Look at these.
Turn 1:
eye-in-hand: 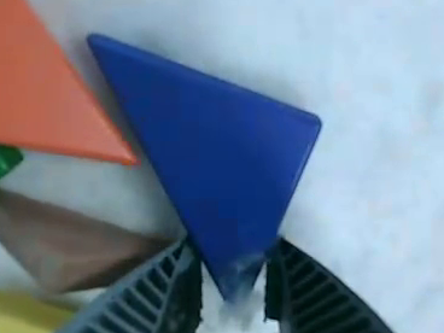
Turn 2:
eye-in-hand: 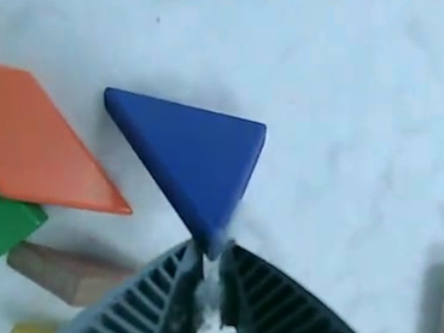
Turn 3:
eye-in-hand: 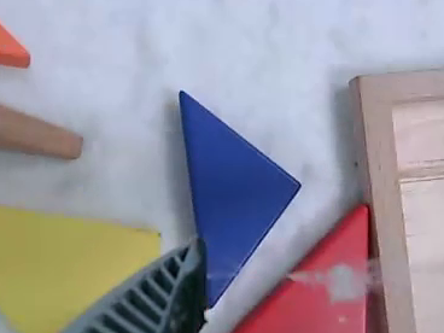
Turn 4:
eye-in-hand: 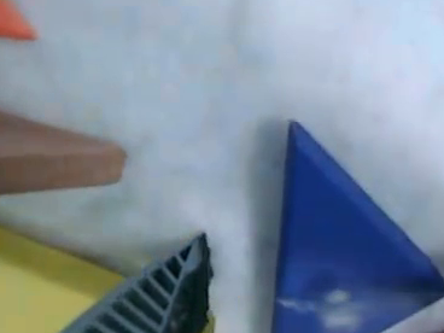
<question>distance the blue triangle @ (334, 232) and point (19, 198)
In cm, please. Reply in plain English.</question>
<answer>My estimate is 6.2 centimeters.</answer>
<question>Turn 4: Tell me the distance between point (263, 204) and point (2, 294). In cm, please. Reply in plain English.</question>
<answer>Approximately 5.5 centimeters.</answer>
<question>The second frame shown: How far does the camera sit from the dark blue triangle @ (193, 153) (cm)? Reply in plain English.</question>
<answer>Maybe 14.0 centimeters.</answer>
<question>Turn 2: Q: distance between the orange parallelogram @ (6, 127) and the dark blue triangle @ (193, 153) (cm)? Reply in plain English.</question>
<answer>Somewhere around 4.9 centimeters.</answer>
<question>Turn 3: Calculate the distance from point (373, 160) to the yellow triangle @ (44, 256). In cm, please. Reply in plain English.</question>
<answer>Around 10.1 centimeters, point to point.</answer>
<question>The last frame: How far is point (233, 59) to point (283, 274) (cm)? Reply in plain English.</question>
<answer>I'd say 4.3 centimeters.</answer>
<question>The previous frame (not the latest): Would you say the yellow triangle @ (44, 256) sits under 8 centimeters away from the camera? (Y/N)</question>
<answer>N</answer>
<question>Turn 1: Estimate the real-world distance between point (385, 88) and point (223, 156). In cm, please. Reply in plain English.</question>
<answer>About 3.6 centimeters, straight-line.</answer>
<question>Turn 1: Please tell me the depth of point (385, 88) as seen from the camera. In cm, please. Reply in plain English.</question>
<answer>Depth: 10.9 centimeters.</answer>
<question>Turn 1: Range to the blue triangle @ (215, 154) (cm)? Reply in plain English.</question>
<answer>Approximately 10.4 centimeters.</answer>
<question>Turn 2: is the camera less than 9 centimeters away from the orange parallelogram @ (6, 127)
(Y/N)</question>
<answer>N</answer>
